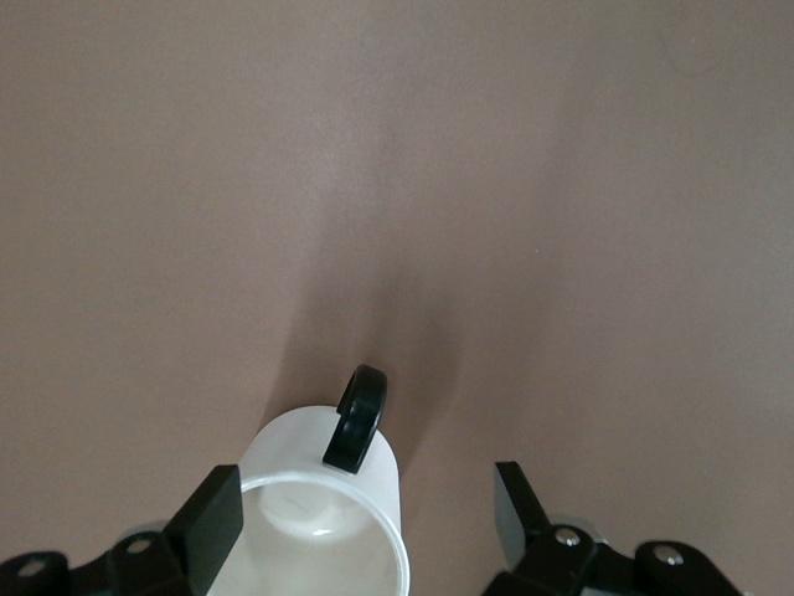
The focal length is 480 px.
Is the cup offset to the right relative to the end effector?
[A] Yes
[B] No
B
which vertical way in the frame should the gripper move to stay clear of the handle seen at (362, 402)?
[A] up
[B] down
B
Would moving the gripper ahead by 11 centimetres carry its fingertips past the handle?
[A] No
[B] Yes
B
